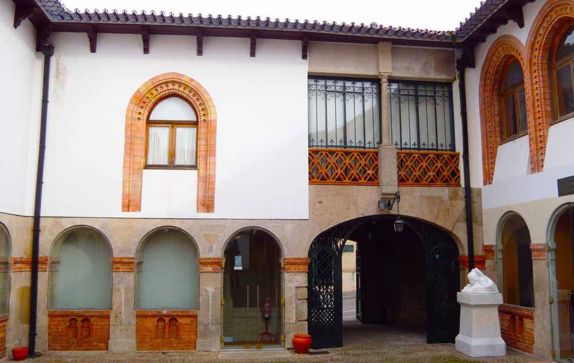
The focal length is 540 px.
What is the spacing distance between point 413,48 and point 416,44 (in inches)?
7.1

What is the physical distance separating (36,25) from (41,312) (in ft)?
18.8

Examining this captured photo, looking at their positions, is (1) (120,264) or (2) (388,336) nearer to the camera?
(1) (120,264)

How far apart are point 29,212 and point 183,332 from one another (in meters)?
3.86

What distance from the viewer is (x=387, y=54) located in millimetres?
11914

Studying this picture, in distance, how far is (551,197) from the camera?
31.3 feet

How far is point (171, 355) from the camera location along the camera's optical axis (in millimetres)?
10531

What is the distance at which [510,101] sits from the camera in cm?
1136

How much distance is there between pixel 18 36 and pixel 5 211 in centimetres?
332

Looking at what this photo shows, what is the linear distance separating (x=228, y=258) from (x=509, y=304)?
598 cm

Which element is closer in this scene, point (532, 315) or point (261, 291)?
point (532, 315)

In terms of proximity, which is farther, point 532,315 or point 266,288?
point 266,288

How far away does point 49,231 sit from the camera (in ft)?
35.5

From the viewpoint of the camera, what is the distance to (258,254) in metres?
12.3

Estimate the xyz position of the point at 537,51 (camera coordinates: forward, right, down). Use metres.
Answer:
(10.05, 4.64, -2.41)

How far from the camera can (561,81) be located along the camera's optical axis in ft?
32.2

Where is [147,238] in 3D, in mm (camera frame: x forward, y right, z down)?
(11336, -2904, 1194)

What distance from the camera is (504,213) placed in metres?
11.0

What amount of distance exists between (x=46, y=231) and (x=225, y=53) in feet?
16.9

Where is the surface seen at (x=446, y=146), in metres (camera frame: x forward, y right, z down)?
(12.34, 3.62, -0.79)

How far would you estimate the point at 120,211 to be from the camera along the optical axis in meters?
11.0
